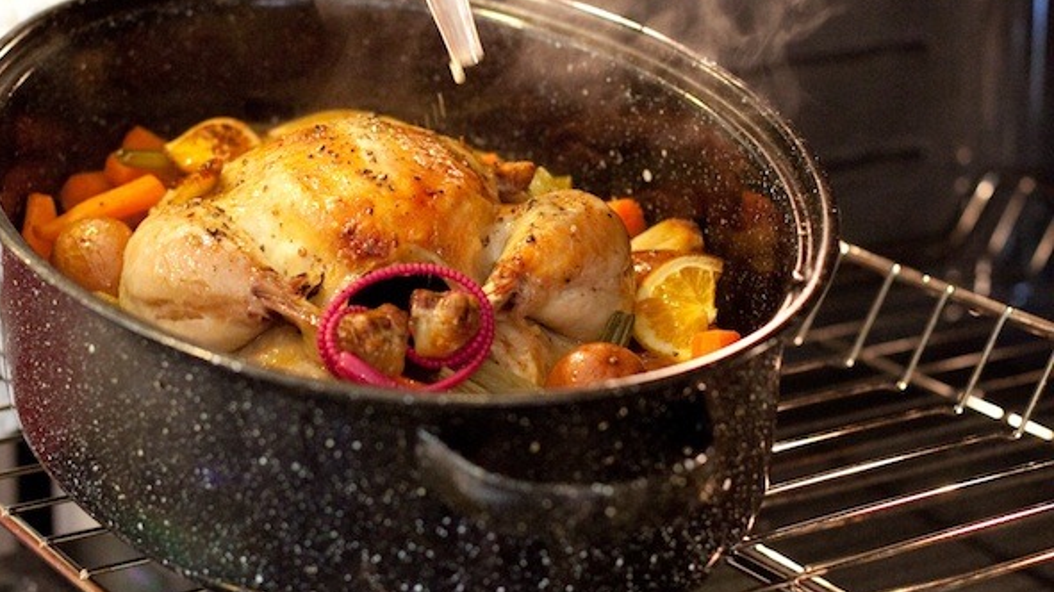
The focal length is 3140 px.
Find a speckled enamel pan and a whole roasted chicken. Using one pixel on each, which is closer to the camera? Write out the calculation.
Speckled enamel pan: at (373, 453), depth ≈ 107.5 cm
Whole roasted chicken: at (373, 225), depth ≈ 126.9 cm
Compare the depths: 107.5 < 126.9
Closer: speckled enamel pan
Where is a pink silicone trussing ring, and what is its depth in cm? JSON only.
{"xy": [446, 364], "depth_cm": 119.4}
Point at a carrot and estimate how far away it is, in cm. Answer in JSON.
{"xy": [115, 202], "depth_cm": 136.4}
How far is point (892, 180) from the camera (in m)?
1.71
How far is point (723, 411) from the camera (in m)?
1.09
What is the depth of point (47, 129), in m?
1.42
